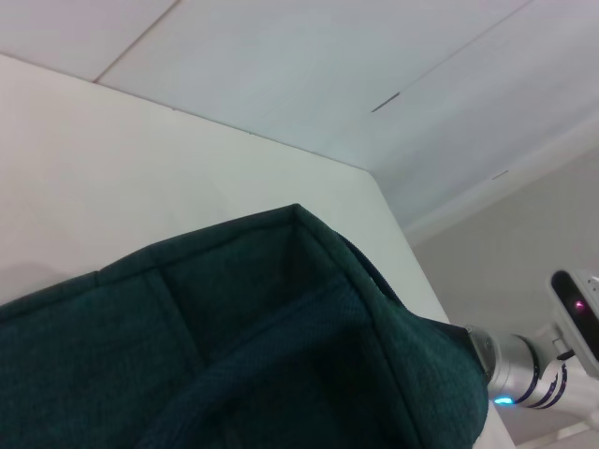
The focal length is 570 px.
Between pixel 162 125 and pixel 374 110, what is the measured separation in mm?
327

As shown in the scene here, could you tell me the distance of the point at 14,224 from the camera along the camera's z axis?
1.154ft

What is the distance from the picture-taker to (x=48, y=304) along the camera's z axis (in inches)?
12.86

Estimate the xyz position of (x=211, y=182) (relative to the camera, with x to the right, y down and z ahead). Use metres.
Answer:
(-0.081, -0.044, 0.561)

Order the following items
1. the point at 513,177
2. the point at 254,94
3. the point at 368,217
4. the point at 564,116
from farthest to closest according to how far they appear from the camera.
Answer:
the point at 513,177 > the point at 564,116 > the point at 368,217 > the point at 254,94

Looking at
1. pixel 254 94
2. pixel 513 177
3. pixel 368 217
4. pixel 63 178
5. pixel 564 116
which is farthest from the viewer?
pixel 513 177

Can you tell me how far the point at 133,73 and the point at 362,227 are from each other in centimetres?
43.8

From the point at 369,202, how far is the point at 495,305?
2.844 feet

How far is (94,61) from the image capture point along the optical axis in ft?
1.515

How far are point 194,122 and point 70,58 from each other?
0.159 meters

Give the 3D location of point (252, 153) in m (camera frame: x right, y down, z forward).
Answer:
(-0.048, -0.086, 0.662)

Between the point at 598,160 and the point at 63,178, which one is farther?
the point at 598,160

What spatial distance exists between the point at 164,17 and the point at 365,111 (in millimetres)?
363

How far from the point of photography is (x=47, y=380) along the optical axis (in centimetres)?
29.7

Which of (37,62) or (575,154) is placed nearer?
(37,62)

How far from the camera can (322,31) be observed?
548mm

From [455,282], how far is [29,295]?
145.1 cm

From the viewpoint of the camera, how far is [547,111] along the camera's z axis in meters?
1.035

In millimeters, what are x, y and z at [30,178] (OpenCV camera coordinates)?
(-174, -33, 380)

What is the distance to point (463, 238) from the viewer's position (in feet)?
5.258

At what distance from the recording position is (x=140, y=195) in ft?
1.518

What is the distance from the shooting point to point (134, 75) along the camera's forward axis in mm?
497

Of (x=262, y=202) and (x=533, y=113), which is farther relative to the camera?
(x=533, y=113)
